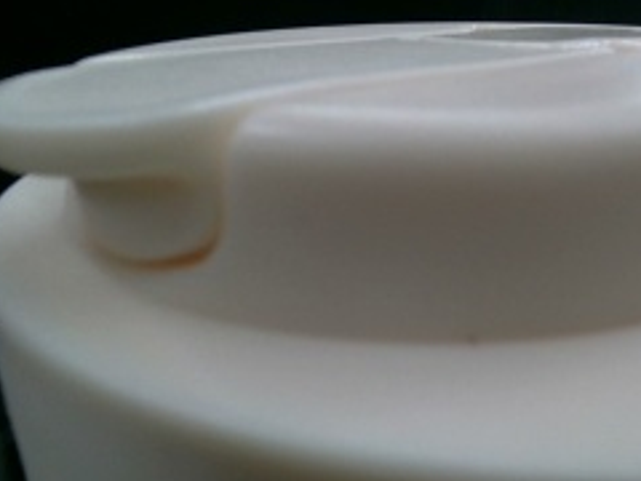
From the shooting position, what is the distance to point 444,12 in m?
1.330

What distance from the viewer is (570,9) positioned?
1298mm

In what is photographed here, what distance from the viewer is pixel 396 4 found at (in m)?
1.242

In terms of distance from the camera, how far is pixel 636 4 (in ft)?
3.900

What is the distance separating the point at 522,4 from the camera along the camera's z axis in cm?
137.5

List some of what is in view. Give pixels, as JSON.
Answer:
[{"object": "lid", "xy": [452, 313]}]
